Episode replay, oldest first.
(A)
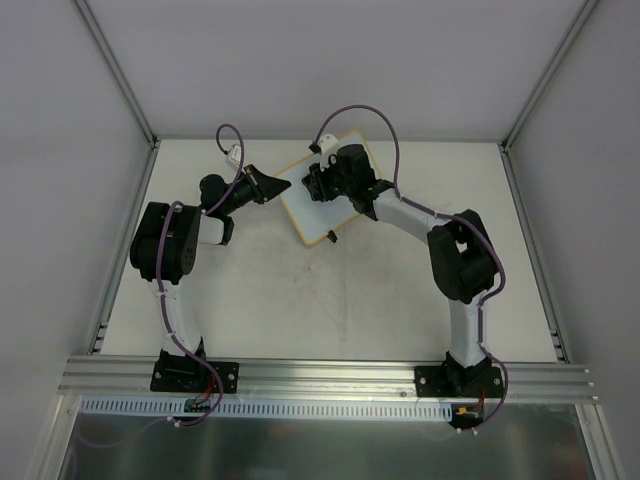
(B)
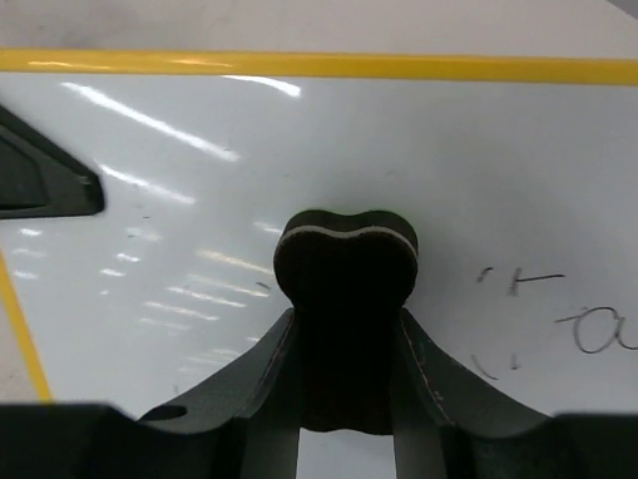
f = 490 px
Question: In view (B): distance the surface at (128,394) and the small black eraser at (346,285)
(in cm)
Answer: My estimate is 11.4 cm.

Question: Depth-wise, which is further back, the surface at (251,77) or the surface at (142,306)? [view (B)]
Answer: Looks like the surface at (142,306).

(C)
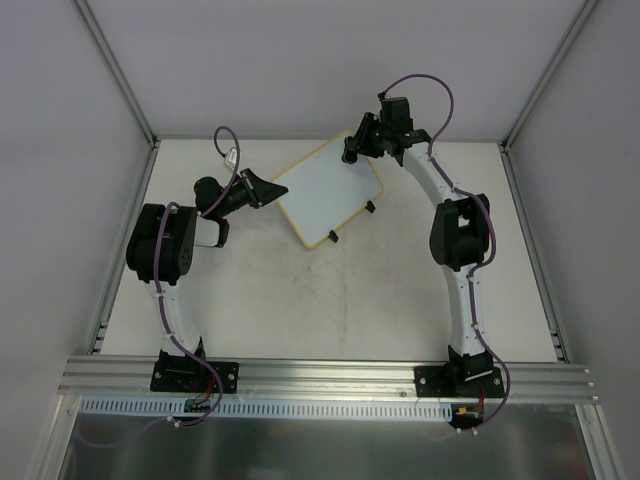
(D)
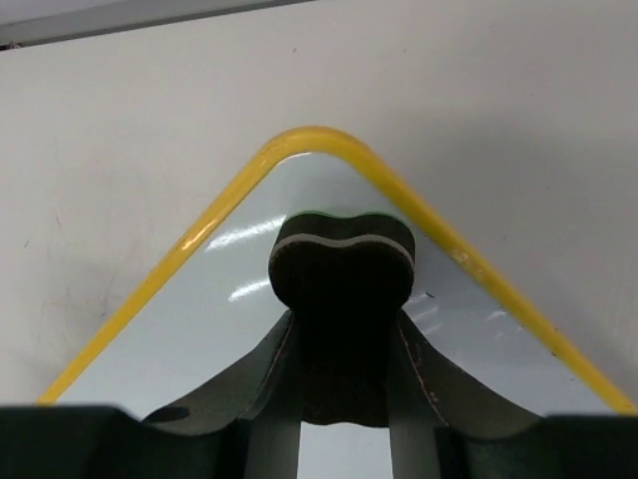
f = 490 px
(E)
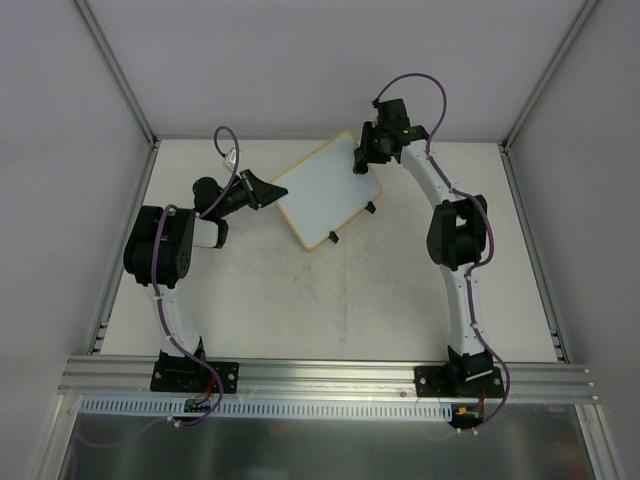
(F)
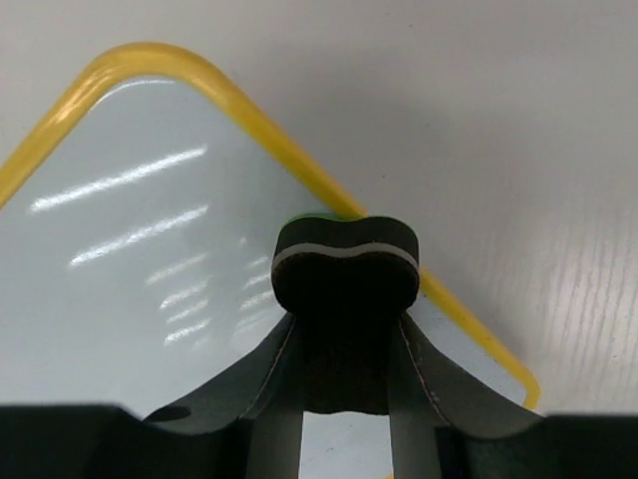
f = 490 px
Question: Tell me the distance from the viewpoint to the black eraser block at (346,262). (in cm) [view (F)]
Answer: Depth: 12.5 cm.

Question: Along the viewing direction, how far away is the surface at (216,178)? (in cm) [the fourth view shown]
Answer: Estimated at 38.8 cm.

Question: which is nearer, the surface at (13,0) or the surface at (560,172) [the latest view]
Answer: The surface at (560,172) is closer to the camera.

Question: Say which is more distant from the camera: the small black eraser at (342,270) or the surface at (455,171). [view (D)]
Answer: The more distant is the surface at (455,171).

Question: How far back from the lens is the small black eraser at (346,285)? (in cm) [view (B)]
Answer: The small black eraser at (346,285) sits about 13.3 cm away.

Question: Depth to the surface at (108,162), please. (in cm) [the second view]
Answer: That's 15.4 cm.

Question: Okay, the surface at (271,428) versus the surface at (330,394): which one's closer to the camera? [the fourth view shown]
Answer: the surface at (271,428)

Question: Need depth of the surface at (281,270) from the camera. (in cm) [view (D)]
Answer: Somewhere near 13.1 cm.

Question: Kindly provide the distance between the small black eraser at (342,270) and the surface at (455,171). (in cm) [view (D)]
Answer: They're about 16.9 cm apart.

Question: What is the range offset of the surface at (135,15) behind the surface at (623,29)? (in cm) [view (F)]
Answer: Around 9.6 cm, I think.

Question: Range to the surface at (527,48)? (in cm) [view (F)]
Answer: Looks like 22.8 cm.

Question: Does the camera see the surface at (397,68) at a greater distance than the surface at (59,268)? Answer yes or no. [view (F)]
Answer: yes

